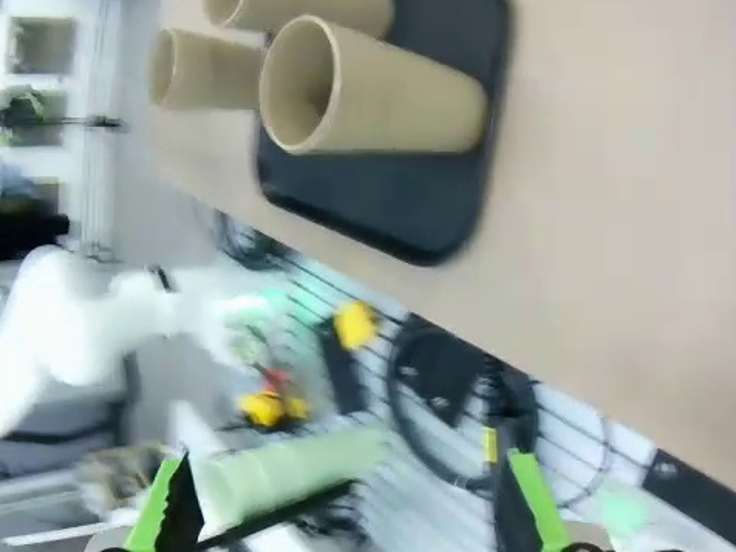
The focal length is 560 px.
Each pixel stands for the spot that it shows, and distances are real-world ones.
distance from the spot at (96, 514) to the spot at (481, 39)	3.35 m
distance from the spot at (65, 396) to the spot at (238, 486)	4.23 m
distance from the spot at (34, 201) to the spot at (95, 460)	1.87 m
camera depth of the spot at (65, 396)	4.08 m
